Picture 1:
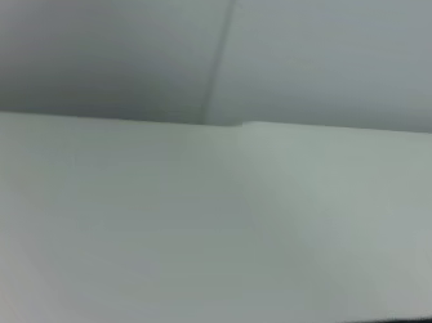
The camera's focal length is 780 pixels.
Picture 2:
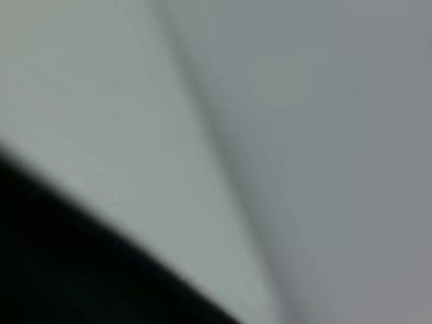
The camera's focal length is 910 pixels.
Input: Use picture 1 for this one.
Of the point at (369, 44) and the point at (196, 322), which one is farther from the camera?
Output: The point at (369, 44).
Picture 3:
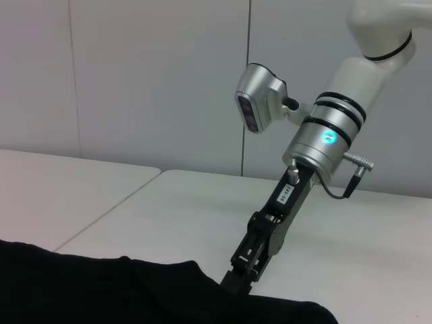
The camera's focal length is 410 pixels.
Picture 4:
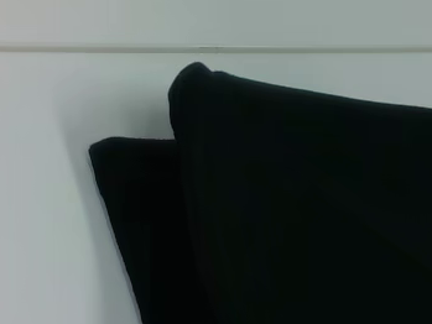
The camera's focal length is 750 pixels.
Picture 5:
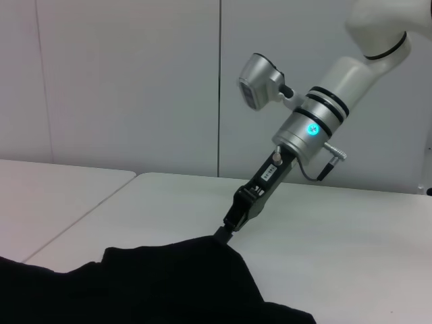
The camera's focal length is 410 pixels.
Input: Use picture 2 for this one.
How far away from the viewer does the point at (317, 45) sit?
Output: 38.6 inches.
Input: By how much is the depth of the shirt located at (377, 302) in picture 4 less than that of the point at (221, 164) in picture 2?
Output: 28.7 inches.
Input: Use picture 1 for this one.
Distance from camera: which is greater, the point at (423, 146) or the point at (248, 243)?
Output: The point at (423, 146).
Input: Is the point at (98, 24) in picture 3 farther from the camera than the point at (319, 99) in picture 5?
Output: Yes.
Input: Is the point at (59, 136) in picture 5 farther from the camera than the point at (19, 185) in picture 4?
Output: Yes.
